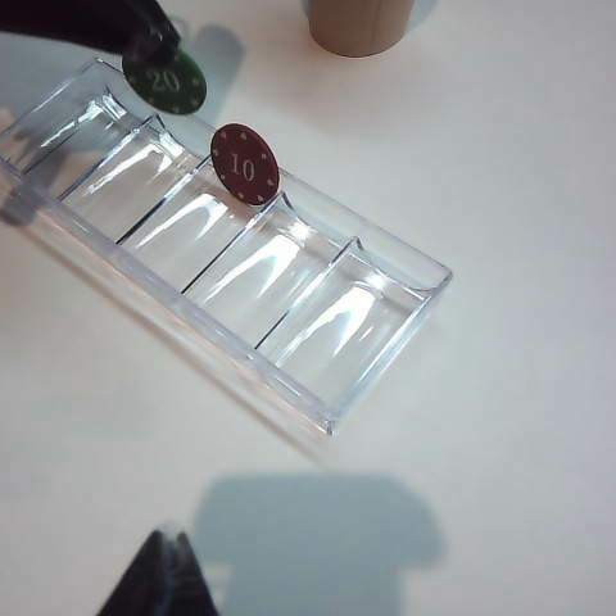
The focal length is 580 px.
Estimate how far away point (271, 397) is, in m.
0.232
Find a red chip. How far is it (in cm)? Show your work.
Position in the image: (245, 163)
Edge pixels: (225, 125), (264, 202)
Size in pixels = sqrt((264 - 225)**2 + (202 - 125)**2) = 86 px
Actual size ~ 3.7 cm
Distance = focal length * actual size / size in pixels = 580 * 3.7 / 86 = 25.0 cm
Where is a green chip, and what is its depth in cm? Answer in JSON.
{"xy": [173, 86], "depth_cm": 24.9}
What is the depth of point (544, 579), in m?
0.194
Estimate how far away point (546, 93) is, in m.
0.287
